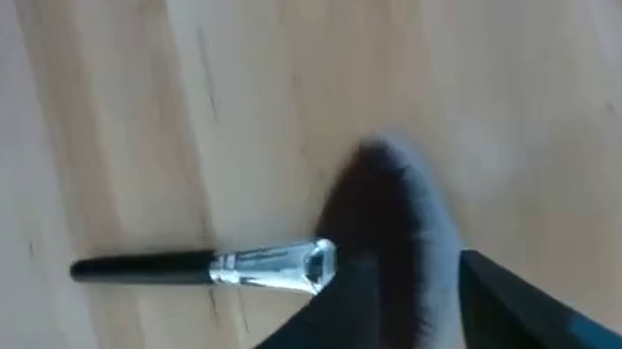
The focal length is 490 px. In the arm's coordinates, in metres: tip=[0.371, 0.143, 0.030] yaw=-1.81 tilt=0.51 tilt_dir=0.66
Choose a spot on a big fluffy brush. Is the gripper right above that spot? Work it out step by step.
Big fluffy brush: at (385, 220)
Spot straight below the gripper: (466, 251)
Offset right in the picture ~ -0.025 m
Offset up in the picture ~ 0.008 m
Picture right, in the arm's axes = (cos(yaw), sin(yaw)) = (cos(-1.81), sin(-1.81)) = (-0.237, -0.972)
Picture up, in the arm's axes = (-sin(yaw), cos(yaw)) = (0.972, -0.237)
Move = offset right * picture right + offset up * picture up = -0.025 * (-0.237, -0.972) + 0.008 * (0.972, -0.237) = (0.014, 0.022) m
Goal = tip + move = (0.371, 0.143) + (0.014, 0.022) = (0.385, 0.165) m
Distance to move = sqrt(0.014**2 + 0.022**2) = 0.026 m
Lined up (within 0.02 m)? 0.026 >= 0.02, so no
